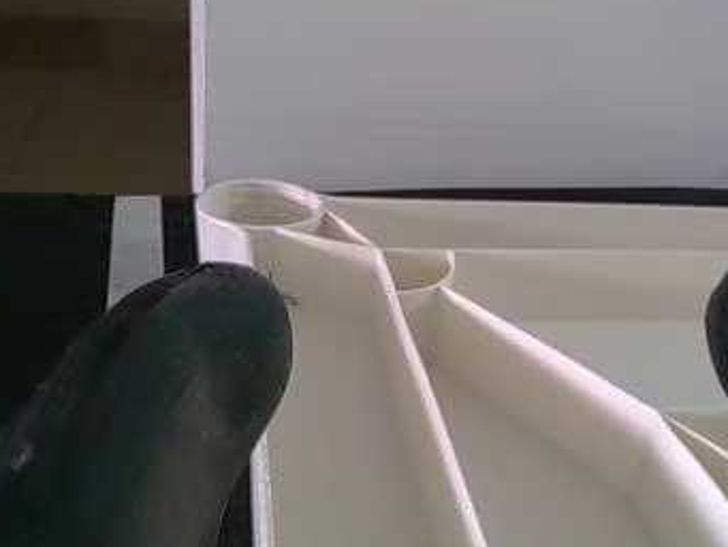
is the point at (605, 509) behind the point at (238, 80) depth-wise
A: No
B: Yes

A

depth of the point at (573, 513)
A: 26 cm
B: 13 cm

A

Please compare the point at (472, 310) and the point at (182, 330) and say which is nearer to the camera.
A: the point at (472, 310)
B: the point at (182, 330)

B

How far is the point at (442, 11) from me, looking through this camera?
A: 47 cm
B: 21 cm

A

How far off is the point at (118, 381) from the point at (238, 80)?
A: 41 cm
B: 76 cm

A

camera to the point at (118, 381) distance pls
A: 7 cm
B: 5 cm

A

